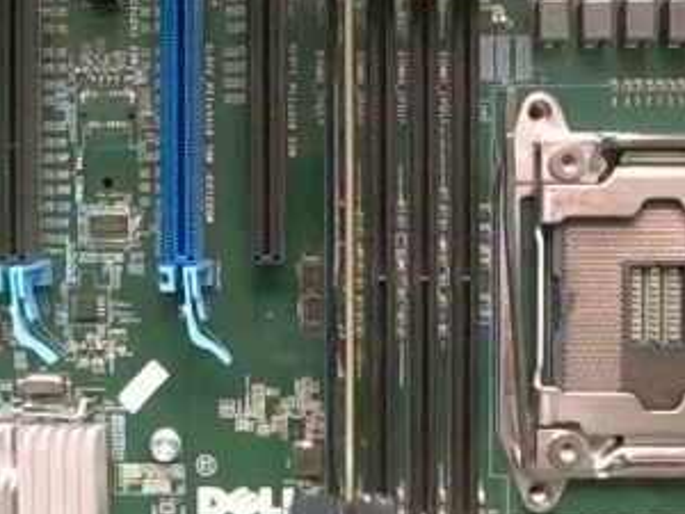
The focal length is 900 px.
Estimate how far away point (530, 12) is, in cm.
22.2
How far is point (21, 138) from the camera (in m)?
0.216
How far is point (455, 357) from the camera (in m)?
0.220
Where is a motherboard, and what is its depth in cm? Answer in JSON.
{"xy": [482, 165], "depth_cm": 22.2}
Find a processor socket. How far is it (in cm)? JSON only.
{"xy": [649, 252], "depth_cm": 21.9}
